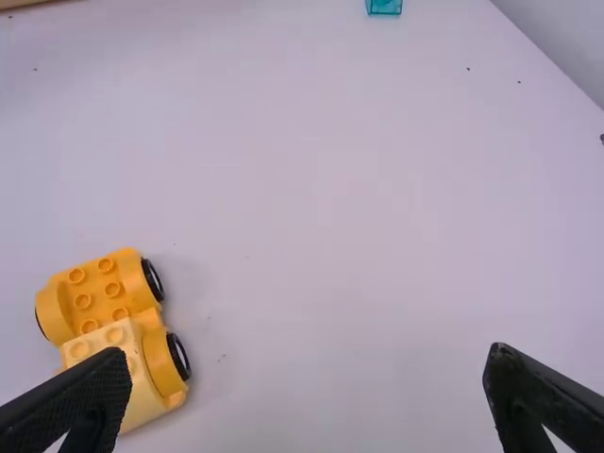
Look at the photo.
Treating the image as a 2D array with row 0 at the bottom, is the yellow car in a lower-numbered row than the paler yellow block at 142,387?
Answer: no
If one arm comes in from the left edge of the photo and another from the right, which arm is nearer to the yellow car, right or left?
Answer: left
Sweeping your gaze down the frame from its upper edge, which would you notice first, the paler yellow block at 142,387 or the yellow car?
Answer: the yellow car
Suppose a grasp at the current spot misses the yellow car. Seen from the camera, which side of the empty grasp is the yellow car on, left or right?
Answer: left
